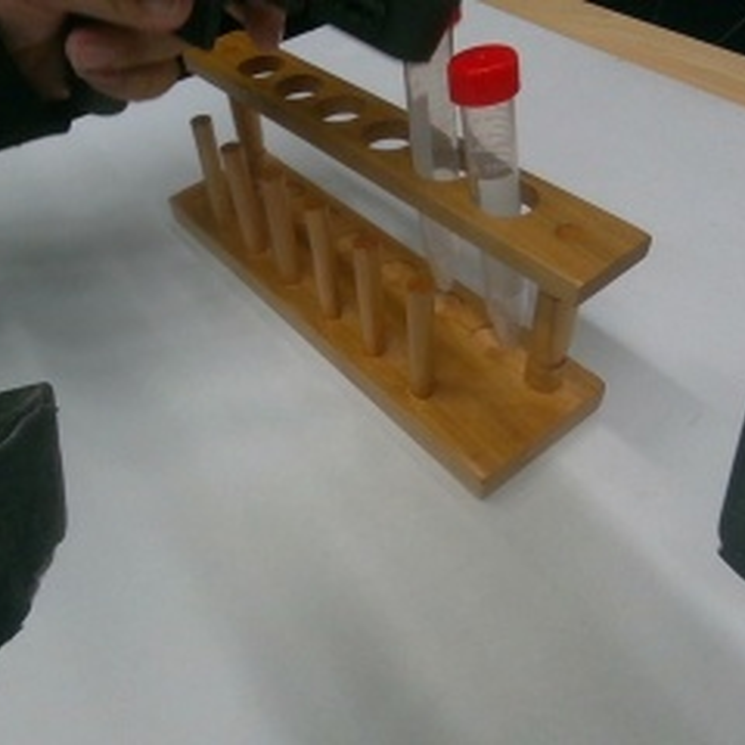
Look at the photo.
closest to lens, the wooden rack or the red cap at (485, 66) ... red cap
